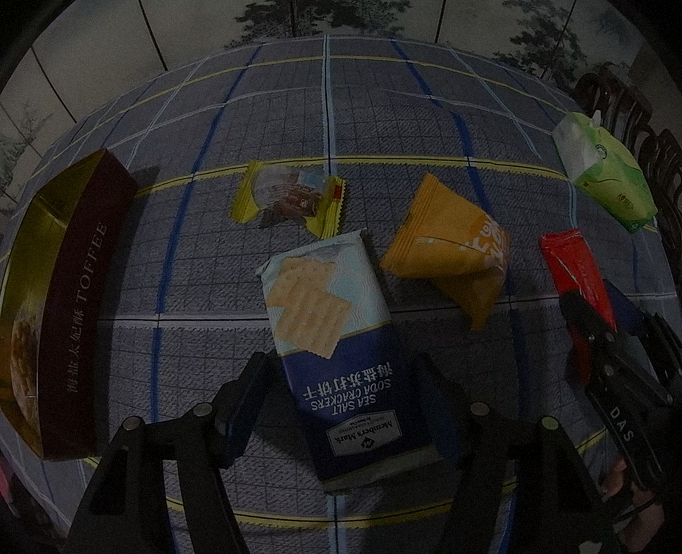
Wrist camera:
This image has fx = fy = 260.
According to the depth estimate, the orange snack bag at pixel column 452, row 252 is 108 millimetres from the camera.
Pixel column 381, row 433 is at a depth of 97 millimetres.
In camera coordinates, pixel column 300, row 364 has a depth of 108 millimetres.
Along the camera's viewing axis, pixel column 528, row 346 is 122 millimetres out.
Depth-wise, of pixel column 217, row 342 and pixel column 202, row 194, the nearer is pixel column 217, row 342.
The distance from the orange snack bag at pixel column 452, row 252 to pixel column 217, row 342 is 123 millimetres.
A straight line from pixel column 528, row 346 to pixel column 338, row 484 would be 126 millimetres long.
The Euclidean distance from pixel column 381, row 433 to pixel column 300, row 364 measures 46 millimetres.
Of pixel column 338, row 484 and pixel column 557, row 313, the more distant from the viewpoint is pixel column 557, row 313.
